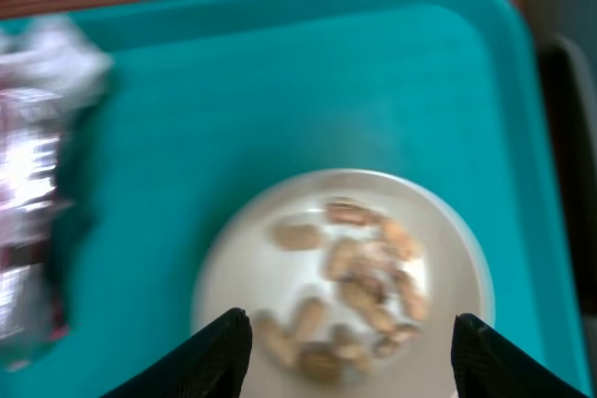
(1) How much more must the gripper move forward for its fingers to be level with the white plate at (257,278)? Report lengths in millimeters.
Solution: Approximately 75 millimeters.
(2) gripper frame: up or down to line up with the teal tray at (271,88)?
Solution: In gripper coordinates, pointing straight at the teal tray at (271,88) requires the gripper to move up.
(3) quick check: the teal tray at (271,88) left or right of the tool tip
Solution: Hmm, left.
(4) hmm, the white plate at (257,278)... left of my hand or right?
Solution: Left, judging by the image.
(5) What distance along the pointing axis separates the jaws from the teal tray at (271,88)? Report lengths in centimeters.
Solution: Still 12.5 centimeters.
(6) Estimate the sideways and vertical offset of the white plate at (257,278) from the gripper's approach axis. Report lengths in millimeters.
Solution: Move the gripper 48 millimeters to the left and 43 millimeters down.
